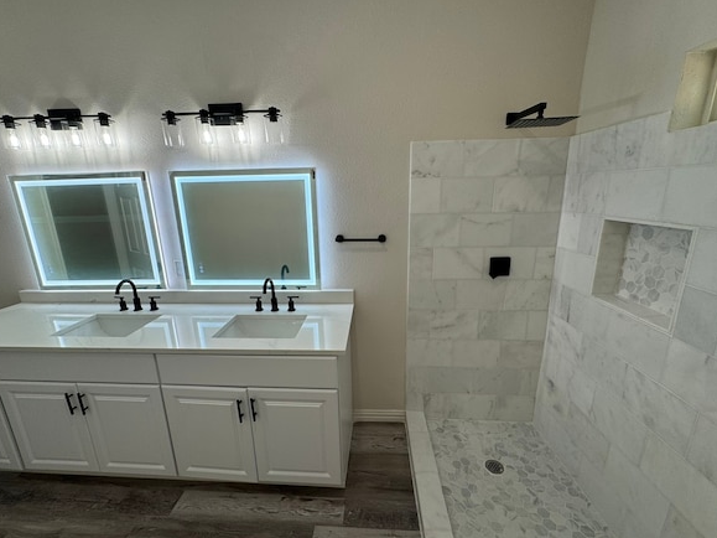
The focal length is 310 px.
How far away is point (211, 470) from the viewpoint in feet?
5.60

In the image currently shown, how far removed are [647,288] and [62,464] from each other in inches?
127

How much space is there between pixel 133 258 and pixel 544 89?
9.18 ft

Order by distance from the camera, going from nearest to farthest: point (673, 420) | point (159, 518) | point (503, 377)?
point (673, 420), point (159, 518), point (503, 377)

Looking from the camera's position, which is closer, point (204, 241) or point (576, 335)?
point (576, 335)

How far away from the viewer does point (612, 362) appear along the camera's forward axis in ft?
4.76

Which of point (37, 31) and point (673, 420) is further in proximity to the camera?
point (37, 31)

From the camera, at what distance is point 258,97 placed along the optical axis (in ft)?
6.01

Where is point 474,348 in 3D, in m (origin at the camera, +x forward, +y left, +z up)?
(2.06, -0.78, -0.54)

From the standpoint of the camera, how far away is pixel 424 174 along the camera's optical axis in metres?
1.85

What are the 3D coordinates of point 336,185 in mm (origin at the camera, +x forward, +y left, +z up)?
(1929, 140, 521)

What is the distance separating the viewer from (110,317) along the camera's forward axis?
204cm

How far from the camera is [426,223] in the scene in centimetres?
191

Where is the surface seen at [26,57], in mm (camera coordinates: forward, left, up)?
(1840, 1976, 1255)

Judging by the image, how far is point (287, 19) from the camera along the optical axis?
1723mm

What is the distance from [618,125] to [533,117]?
1.49 feet

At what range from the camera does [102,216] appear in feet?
6.86

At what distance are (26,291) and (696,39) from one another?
12.8ft

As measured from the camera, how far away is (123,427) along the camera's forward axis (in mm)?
1678

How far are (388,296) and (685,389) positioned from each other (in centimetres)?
139

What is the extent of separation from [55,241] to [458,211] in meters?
2.75

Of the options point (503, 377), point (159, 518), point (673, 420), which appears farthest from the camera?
point (503, 377)
